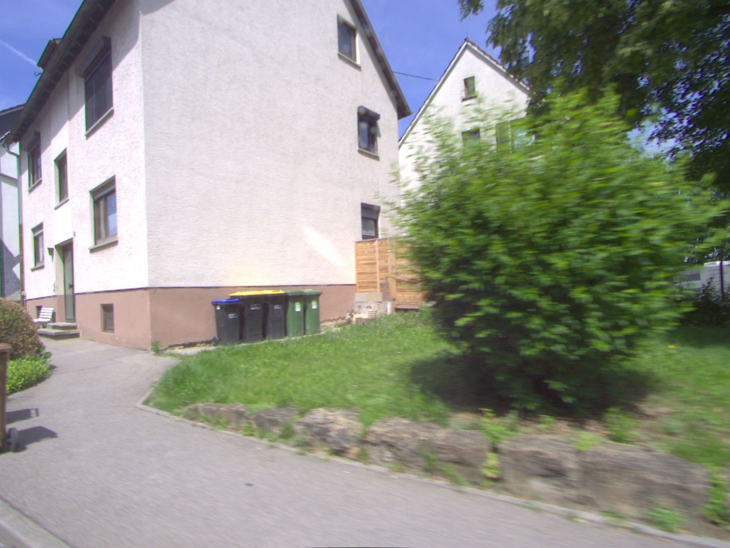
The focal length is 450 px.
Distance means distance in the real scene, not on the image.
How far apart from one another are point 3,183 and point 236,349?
1823cm

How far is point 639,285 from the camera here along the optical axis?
3.46 meters

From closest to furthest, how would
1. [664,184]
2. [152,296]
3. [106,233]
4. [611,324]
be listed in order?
[611,324] < [664,184] < [152,296] < [106,233]

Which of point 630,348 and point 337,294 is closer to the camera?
point 630,348

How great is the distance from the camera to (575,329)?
3475mm

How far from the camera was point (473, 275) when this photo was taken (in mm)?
3687

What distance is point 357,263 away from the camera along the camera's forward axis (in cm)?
1331

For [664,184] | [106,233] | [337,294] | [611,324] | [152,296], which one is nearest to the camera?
[611,324]

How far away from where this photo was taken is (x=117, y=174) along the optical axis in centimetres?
974

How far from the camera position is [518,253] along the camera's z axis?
3516 millimetres

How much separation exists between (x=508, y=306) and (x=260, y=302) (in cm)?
705

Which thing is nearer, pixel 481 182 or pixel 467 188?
pixel 481 182

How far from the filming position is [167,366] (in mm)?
7131

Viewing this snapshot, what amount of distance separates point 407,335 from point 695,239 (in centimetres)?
604

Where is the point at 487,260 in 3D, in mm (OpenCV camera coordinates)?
(996, -99, 3651)

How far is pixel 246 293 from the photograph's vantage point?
31.1 feet

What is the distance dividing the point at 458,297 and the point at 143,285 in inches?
282

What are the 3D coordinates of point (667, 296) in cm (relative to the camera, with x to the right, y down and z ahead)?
(225, 16, 338)

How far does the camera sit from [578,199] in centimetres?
352

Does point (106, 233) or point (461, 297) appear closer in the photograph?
point (461, 297)

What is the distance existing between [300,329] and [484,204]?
7.49 metres

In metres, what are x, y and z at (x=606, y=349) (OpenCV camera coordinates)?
(1.68, 0.50, 3.15)

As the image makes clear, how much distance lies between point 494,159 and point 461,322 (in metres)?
1.31
